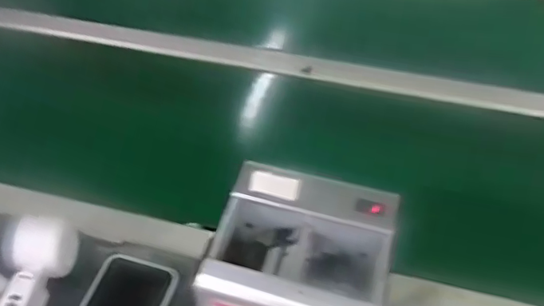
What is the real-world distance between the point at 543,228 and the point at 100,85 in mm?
817

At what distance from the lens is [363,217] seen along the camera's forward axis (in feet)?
1.294

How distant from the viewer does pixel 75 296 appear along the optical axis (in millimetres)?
466

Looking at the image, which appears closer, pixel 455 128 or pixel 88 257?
pixel 88 257

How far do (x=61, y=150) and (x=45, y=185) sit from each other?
75 mm

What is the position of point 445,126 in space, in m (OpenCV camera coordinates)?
(0.199, -0.029, 0.644)

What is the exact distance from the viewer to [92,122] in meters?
1.059

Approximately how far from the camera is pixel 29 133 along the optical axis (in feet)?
3.057

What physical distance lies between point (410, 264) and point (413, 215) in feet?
0.193

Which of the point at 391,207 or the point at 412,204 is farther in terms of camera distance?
the point at 412,204

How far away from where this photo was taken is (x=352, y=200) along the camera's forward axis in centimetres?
39.8

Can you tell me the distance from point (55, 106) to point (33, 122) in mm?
61

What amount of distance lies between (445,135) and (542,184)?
114 mm

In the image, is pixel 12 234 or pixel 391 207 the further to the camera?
pixel 12 234

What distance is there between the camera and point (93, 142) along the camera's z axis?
3.481ft

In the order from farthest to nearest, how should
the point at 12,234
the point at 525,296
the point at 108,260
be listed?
the point at 525,296
the point at 108,260
the point at 12,234

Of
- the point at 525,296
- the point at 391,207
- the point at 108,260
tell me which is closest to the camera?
the point at 391,207

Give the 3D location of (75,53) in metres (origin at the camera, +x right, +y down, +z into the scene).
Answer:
(-0.374, -0.186, 0.994)

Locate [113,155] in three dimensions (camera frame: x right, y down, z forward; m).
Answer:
(-0.338, 0.006, 1.110)

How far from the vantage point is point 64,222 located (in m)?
0.477

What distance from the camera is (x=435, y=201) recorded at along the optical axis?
2.123 feet

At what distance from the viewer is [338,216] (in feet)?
1.308

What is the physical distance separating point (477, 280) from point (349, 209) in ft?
0.998
